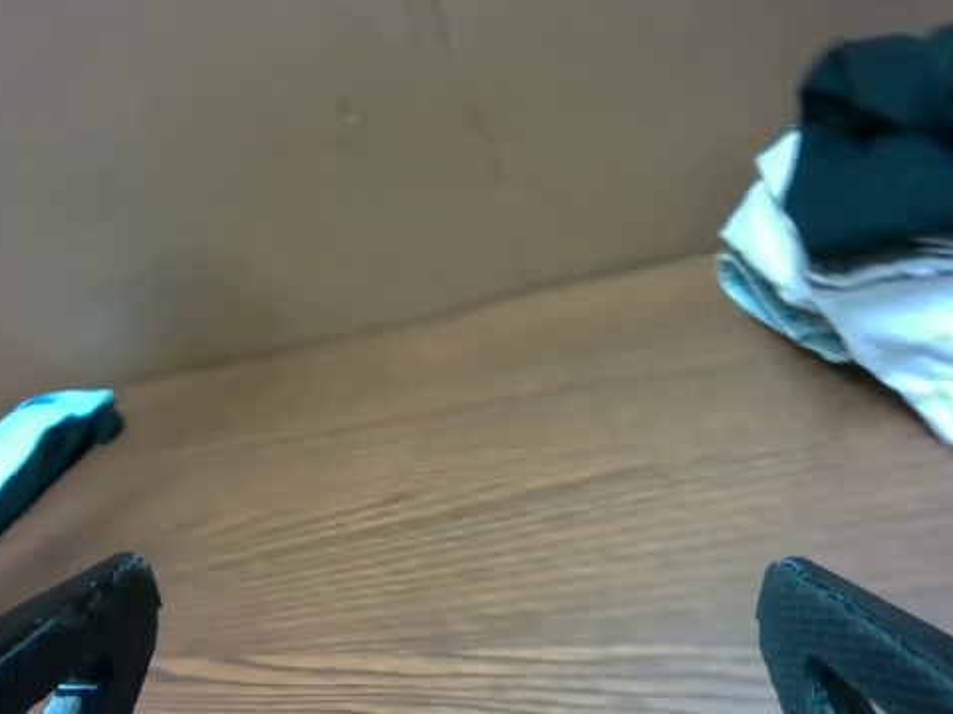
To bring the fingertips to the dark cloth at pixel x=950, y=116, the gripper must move 23.7 centimetres to the right, 4.8 centimetres up and 25.9 centimetres forward.
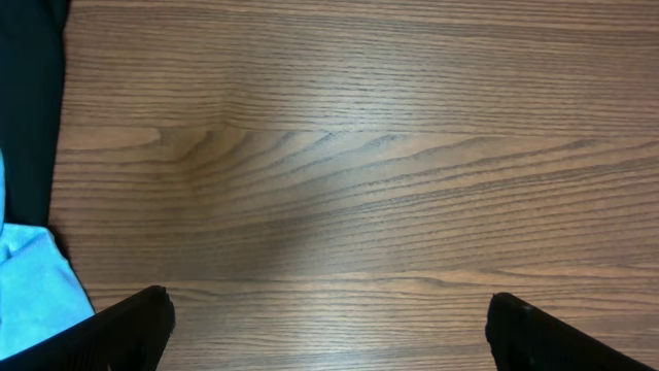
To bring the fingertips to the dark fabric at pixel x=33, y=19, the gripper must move 19.7 centimetres to the left, 7.5 centimetres up and 17.6 centimetres forward.
